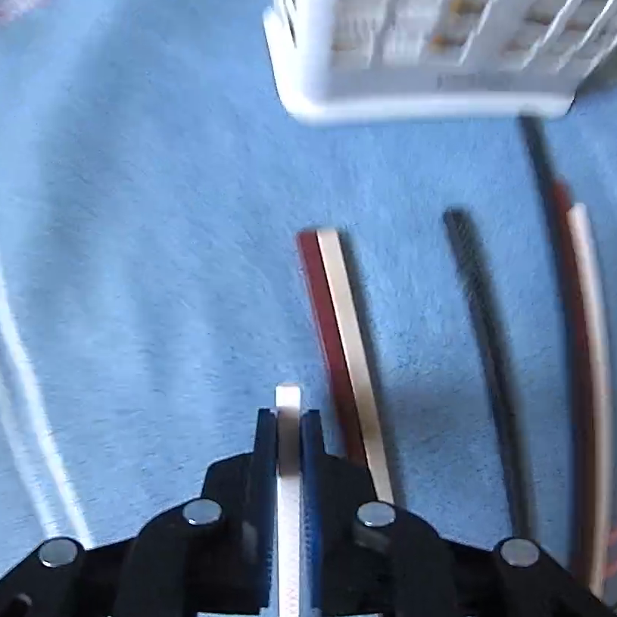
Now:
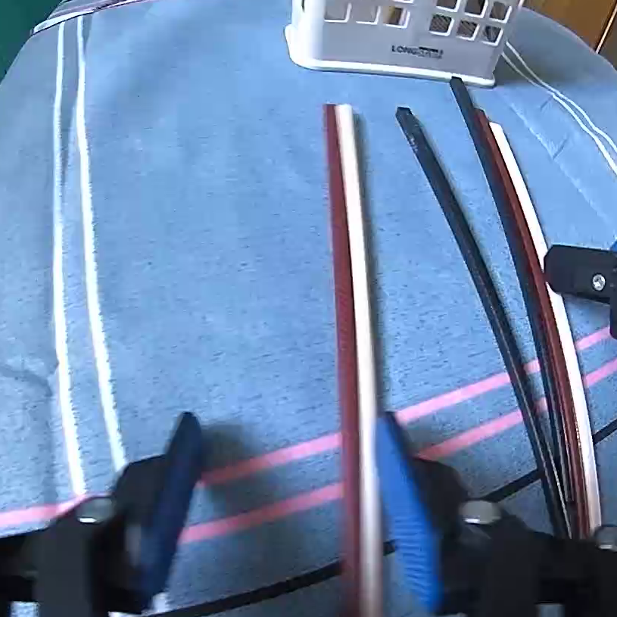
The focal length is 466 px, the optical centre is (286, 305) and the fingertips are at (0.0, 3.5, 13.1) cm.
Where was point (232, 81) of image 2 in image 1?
[196, 173]
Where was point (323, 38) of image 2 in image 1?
[329, 79]
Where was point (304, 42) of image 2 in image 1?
[299, 80]
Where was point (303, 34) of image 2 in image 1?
[297, 69]
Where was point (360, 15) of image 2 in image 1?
[391, 45]
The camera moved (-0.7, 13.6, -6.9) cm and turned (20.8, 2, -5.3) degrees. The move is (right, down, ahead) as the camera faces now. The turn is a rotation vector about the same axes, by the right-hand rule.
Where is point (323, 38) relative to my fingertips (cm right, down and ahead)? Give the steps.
In image 1: (329, 79)
Lens distortion: too large to triangulate
Estimated depth ~ 23.6 cm
Right of the camera ~ 2.1 cm
Down from the camera ~ -15.3 cm
From the fingertips = (right, down, depth) - fingertips = (2.1, -15.3, 23.6) - (0.0, 3.5, 13.1) = (2.1, -18.8, 10.5) cm
Between the fingers? no
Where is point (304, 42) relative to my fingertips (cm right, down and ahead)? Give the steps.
In image 1: (299, 80)
Lens distortion: too large to triangulate
Estimated depth ~ 24.2 cm
Right of the camera ~ 1.1 cm
Down from the camera ~ -15.4 cm
From the fingertips = (right, down, depth) - fingertips = (1.1, -15.4, 24.2) - (0.0, 3.5, 13.1) = (1.1, -18.9, 11.1) cm
Between the fingers? no
